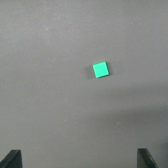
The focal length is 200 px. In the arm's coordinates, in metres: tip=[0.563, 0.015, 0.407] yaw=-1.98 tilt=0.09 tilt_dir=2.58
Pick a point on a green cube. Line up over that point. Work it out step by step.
Green cube: pixel (100, 69)
Spot straight below the gripper: (91, 84)
Gap right in the image ~ 0.028 m
Gap up in the image ~ 0.041 m
Image right, in the arm's axes = (cos(yaw), sin(yaw)) = (cos(-1.98), sin(-1.98)) = (-0.398, -0.917)
Image up, in the arm's axes = (-sin(yaw), cos(yaw)) = (0.917, -0.398)
Move = gap right * image right + gap up * image up = 0.028 * (-0.398, -0.917) + 0.041 * (0.917, -0.398) = (0.026, -0.042) m
Target = tip + move = (0.563, 0.015) + (0.026, -0.042) = (0.589, -0.027) m
Distance to move = sqrt(0.026**2 + (-0.042)**2) = 0.049 m
Lined up already (within 0.02 m)? 0.049 >= 0.02, so no
